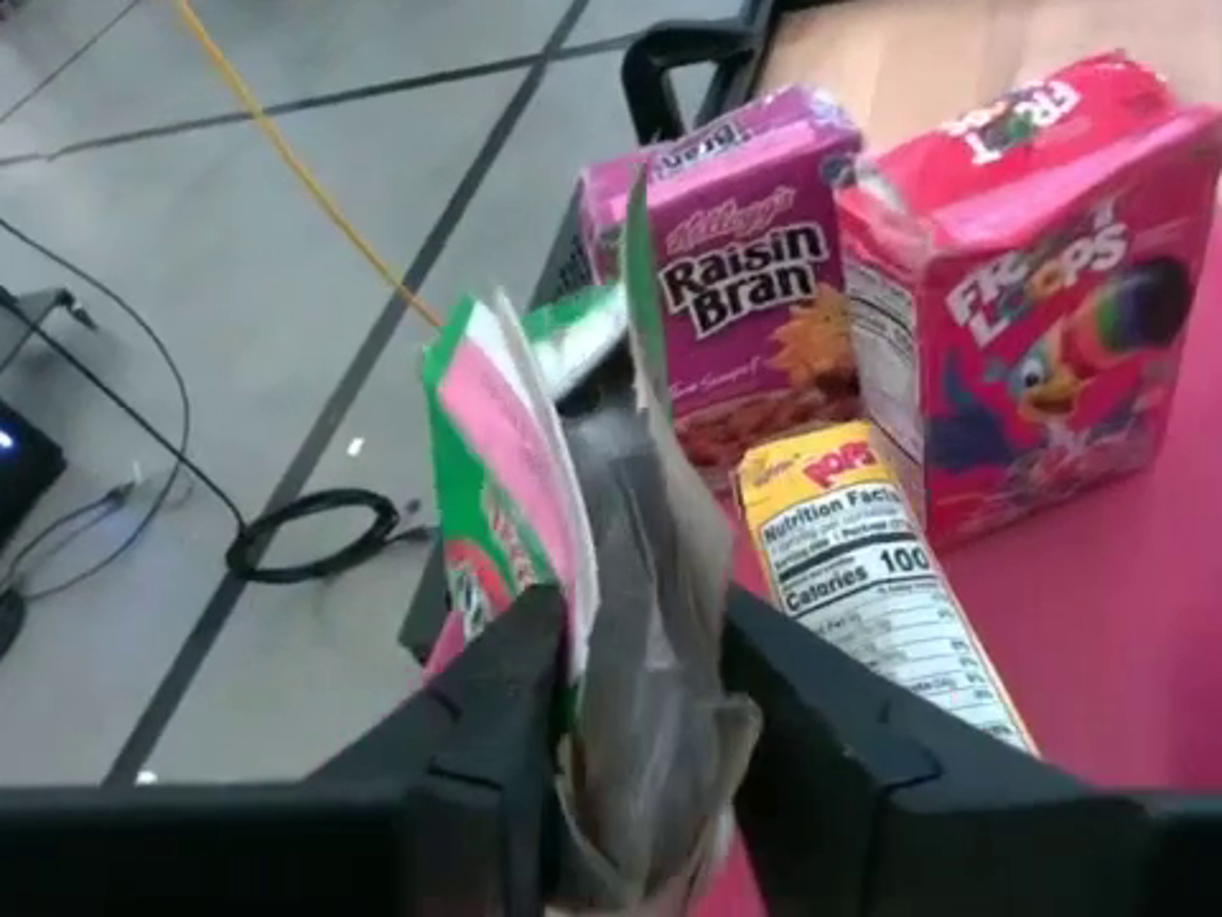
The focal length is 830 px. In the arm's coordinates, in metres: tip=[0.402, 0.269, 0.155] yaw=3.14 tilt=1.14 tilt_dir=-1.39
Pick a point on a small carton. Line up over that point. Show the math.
Small carton: at (505, 485)
Going straight down, the gripper lands at: (628, 611)
Offset right in the image ≈ -0.010 m
Offset up in the image ≈ 0.009 m
Image right, in the arm's axes = (cos(yaw), sin(yaw)) = (cos(3.14), sin(3.14)) = (-1.000, 0.002)
Image up, in the arm's axes = (-sin(yaw), cos(yaw)) = (-0.002, -1.000)
Move = offset right · image right + offset up · image up = -0.010 · (-1.000, 0.002) + 0.009 · (-0.002, -1.000) = (0.010, -0.009) m
Goal = tip + move = (0.402, 0.269) + (0.010, -0.009) = (0.412, 0.260) m
Length of the move = √(0.010² + (-0.009)²) = 0.013 m
Lined up to begin with (within 0.02 m)? 0.013 < 0.02, so yes
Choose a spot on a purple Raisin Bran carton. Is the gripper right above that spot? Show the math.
Purple Raisin Bran carton: at (742, 243)
Going straight down, the gripper lands at: (628, 611)
Offset right in the image ≈ 0.028 m
Offset up in the image ≈ 0.135 m
Image right, in the arm's axes = (cos(yaw), sin(yaw)) = (cos(3.14), sin(3.14)) = (-1.000, 0.002)
Image up, in the arm's axes = (-sin(yaw), cos(yaw)) = (-0.002, -1.000)
Move = offset right · image right + offset up · image up = 0.028 · (-1.000, 0.002) + 0.135 · (-0.002, -1.000) = (-0.028, -0.135) m
Goal = tip + move = (0.402, 0.269) + (-0.028, -0.135) = (0.374, 0.134) m
Length of the move = √((-0.028)² + (-0.135)²) = 0.138 m
Lined up (within 0.02 m)? 0.138 ≥ 0.02, so no
